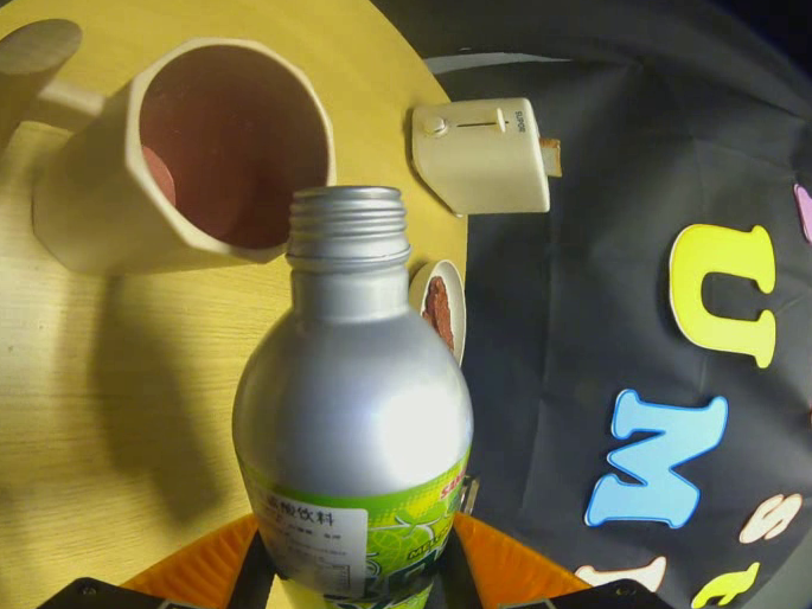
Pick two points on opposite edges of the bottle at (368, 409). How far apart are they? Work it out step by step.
Real span ≈ 5.8 cm
Edge pixels: (235, 445), (465, 384)
Apparent span = √((465 − 235)² + (445 − 384)²) = 238 px
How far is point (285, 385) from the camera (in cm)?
8.1
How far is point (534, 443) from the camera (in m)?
0.703
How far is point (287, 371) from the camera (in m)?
0.082
